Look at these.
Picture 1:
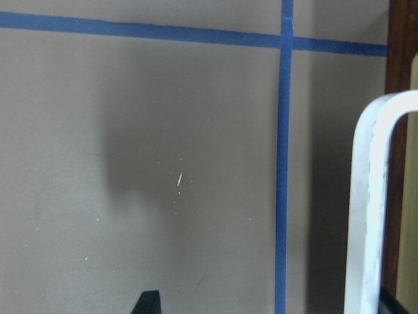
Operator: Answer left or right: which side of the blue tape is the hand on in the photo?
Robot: Left.
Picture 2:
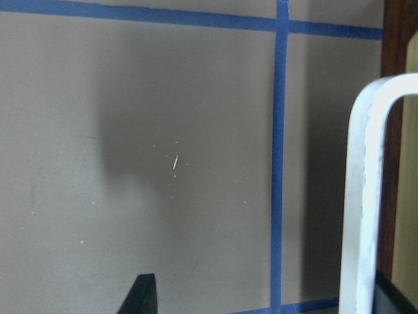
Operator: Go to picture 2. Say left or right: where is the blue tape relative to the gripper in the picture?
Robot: Right.
